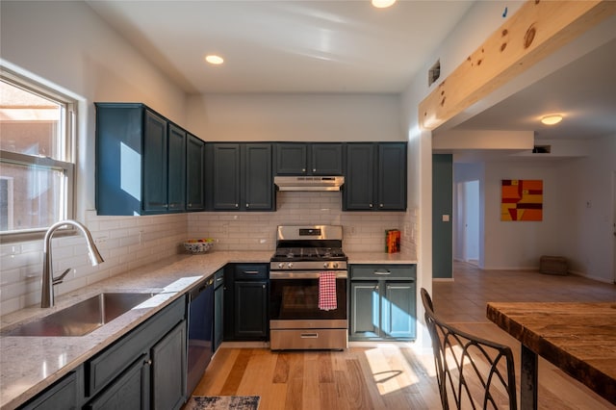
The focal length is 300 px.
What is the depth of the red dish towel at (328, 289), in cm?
303.9
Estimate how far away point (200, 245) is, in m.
3.50
